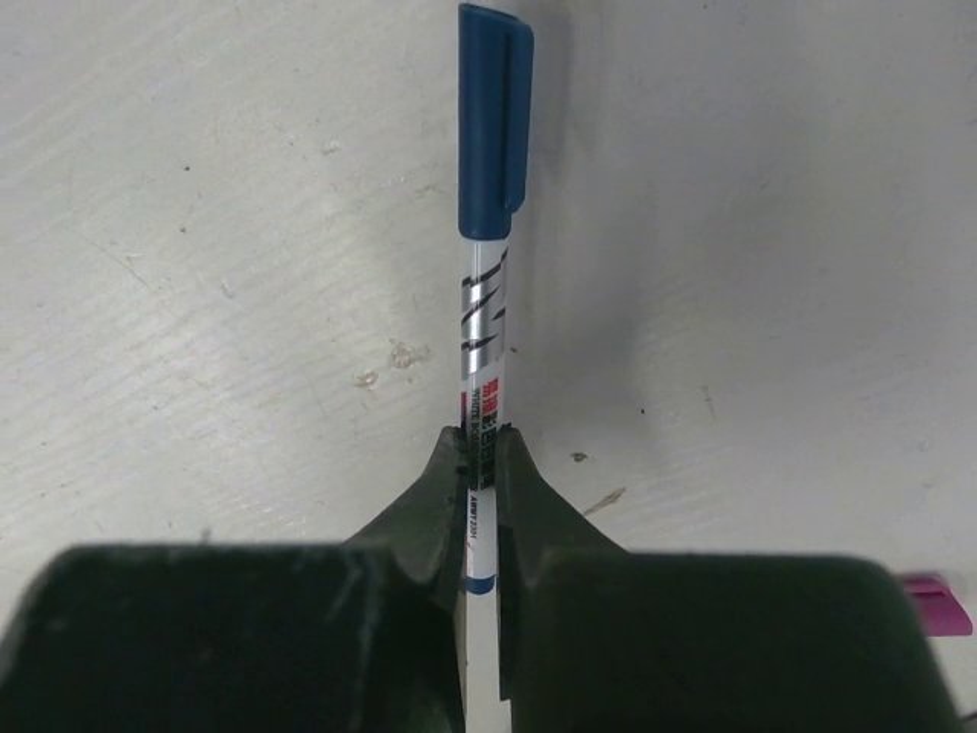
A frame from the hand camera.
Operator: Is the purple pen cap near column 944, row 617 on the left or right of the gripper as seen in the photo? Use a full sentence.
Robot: The lateral correction needed for the purple pen cap near column 944, row 617 is to the right.
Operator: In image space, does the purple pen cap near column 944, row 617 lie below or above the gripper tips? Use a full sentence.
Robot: The purple pen cap near column 944, row 617 appears below the gripper tips in the image.
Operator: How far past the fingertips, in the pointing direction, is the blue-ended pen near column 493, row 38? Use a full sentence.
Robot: The approach-axis offset between the TCP and the blue-ended pen near column 493, row 38 is 3.0 cm.
